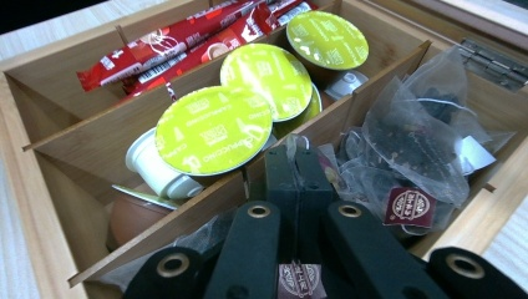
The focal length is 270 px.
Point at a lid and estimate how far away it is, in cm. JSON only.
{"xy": [213, 128], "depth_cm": 11.7}
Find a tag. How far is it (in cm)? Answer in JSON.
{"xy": [411, 204], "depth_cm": 11.8}
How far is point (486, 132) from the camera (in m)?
0.142
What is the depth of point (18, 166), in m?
0.115
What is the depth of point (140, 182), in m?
0.177
